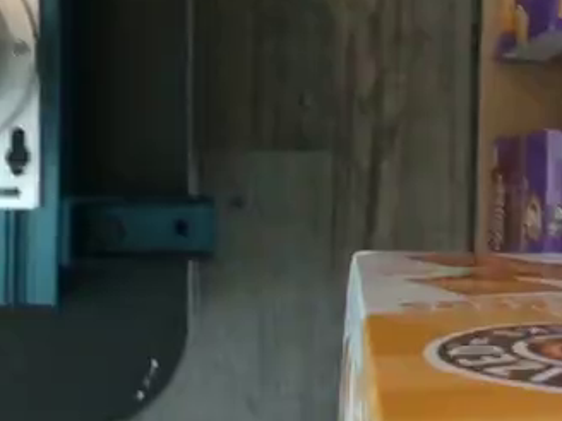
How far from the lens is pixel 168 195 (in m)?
0.718

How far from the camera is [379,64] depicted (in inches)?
41.29

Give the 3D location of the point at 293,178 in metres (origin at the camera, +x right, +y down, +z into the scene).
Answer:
(0.013, -0.032, 1.050)

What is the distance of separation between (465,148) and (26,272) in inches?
20.95

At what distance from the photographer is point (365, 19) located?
3.437 ft

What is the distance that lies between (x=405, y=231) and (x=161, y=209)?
1.371ft

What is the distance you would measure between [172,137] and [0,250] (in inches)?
5.34

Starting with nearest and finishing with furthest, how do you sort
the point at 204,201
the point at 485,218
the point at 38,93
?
1. the point at 38,93
2. the point at 204,201
3. the point at 485,218

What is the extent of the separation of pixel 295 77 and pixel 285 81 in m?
0.011

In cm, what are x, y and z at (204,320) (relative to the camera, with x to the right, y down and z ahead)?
(-7.6, 11.0, 105.2)

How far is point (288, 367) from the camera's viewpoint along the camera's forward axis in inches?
41.48

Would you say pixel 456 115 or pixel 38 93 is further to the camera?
pixel 456 115

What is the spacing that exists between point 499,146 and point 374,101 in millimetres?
158

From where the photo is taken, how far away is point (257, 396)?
105.4 cm

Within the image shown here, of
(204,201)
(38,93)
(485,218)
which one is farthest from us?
(485,218)

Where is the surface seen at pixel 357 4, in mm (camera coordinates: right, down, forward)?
(77, -211, 1047)

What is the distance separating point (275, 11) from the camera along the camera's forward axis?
1047 mm

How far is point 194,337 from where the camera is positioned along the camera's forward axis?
105.3 centimetres

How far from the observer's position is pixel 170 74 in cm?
71.8

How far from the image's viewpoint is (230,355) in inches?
41.46

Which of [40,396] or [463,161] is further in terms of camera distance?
[463,161]

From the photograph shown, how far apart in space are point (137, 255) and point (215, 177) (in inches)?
14.52

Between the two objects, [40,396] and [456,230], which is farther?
[456,230]
